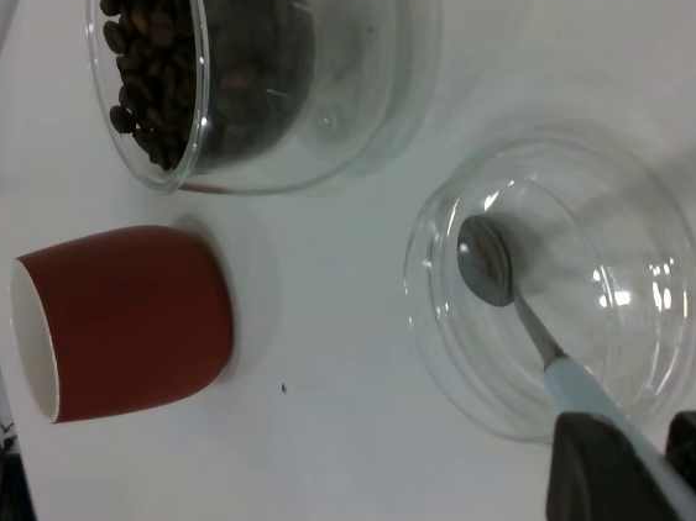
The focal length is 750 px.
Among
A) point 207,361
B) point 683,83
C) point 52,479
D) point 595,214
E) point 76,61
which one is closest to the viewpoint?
point 683,83

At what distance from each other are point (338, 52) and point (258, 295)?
13.3 cm

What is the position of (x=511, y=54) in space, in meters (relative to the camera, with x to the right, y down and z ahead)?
(0.046, -0.058, 0.214)

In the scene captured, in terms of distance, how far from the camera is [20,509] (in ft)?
4.385

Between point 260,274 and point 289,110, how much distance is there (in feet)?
0.442

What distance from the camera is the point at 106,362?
1.115ft

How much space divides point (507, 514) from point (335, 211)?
12.6 cm

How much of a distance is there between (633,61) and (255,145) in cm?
10.7

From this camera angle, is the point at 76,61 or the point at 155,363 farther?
the point at 76,61

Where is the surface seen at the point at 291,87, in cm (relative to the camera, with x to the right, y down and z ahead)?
(-1.7, -5.1, 22.3)

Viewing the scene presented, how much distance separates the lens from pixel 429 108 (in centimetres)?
24.3

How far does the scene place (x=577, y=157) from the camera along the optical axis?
20.2 centimetres

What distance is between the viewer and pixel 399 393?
0.921 feet

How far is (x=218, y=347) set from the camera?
14.85 inches

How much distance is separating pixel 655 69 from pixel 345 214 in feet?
0.438

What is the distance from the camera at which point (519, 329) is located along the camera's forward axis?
0.228m

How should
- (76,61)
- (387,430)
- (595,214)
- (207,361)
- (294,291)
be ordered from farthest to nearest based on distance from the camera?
(76,61) > (207,361) > (294,291) > (387,430) > (595,214)

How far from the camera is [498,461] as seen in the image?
245mm

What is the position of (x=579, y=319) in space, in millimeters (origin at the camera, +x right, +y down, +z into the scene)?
(64, 16, 210)

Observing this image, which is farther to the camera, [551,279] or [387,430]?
[387,430]

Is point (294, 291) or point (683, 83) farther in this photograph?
point (294, 291)

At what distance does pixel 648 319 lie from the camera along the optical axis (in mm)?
193

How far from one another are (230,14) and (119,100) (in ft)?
0.233
